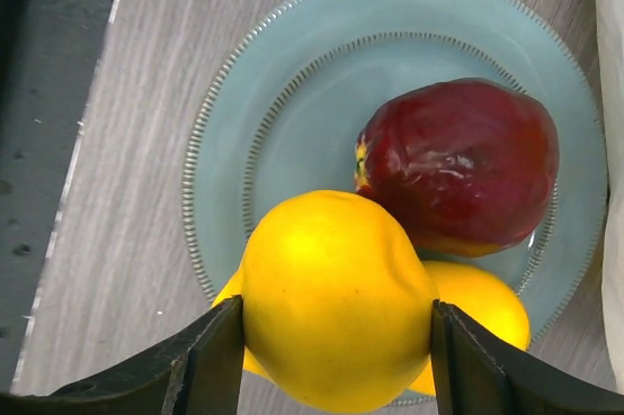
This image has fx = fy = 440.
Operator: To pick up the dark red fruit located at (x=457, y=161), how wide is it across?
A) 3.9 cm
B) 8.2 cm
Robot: B
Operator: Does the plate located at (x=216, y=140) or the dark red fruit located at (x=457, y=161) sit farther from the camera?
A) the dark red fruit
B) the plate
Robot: B
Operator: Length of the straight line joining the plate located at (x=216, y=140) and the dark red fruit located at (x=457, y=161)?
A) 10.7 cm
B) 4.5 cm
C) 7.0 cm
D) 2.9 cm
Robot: A
